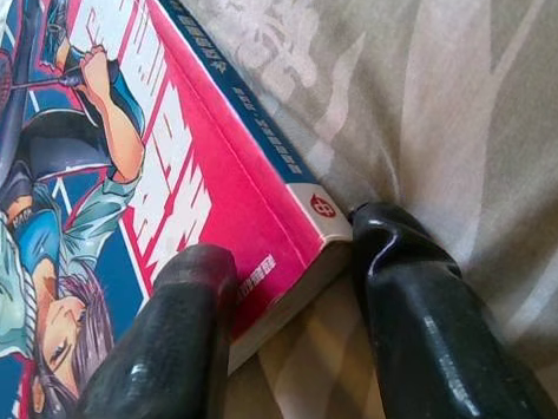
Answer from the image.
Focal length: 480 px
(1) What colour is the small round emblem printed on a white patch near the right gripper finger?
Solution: red
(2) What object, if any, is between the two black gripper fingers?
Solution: The corner of an illustrated comic book is between the fingers.
(3) Can you tell how far the spot at pixel <470, 326> is from the camera? Answer in a sentence.
Solution: From the viewpoint of this photo, the spot at pixel <470, 326> is 7 centimetres away.
(4) For this image, determine the depth of the comic book at pixel <92, 187>. Answer in a sentence.
Solution: In camera coordinates, the comic book at pixel <92, 187> has a depth of 15 centimetres.
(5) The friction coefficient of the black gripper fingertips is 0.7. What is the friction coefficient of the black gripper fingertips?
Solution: The friction coefficient of the black gripper fingertips is 0.7.
(6) Please tell me the depth of the spot at pixel <448, 218> as seen from the camera. Answer in a sentence.
Solution: The distance between the lens and the spot at pixel <448, 218> is 8 centimetres.
(7) dist the comic book at pixel <92, 187> to the spot at pixel <19, 255>? Answer in a sentence.
Solution: Measured in 3D, the distance from the comic book at pixel <92, 187> to the spot at pixel <19, 255> is 5 centimetres.
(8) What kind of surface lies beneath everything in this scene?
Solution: patterned beige-grey fabric
